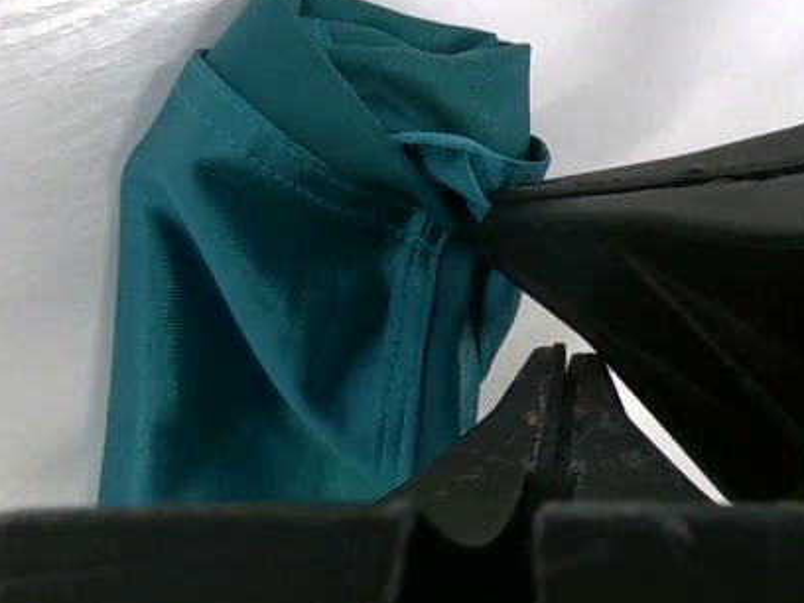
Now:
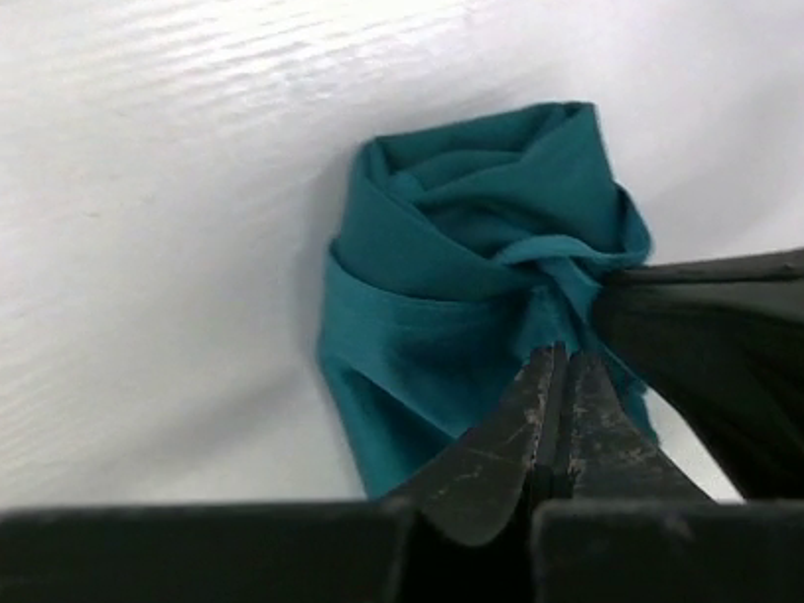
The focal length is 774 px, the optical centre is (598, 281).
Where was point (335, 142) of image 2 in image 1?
[162, 47]
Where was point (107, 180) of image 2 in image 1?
out of view
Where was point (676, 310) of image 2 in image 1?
[578, 220]
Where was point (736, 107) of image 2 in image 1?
[619, 9]
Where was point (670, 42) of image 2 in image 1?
out of view
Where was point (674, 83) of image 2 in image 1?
out of view
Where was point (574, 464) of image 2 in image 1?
on the gripper
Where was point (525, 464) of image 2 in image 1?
on the gripper
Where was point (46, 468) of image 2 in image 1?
out of view
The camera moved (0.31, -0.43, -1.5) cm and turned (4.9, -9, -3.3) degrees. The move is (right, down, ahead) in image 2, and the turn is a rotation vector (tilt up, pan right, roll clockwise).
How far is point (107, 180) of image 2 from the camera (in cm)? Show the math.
In image 1: out of view, so can't triangulate
Depth ≈ 15.8 cm
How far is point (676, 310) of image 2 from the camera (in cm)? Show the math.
In image 1: (578, 220)
Lens distortion: small
Without the rotation = (578, 220) rotated by (-4.9, 9, 3.3) degrees = (702, 289)
Disparity in x = 702 - 676 = 26 px
Pixels from centre = 702 - 598 = 104 px
Depth = (focal length * move right - pixels from centre * move ahead) / disparity = (774 * 0.31 - 104 * (-1.5)) / 26 = (239.94 - (-156)) / 26 = 395.94 / 26 = 15.2 cm
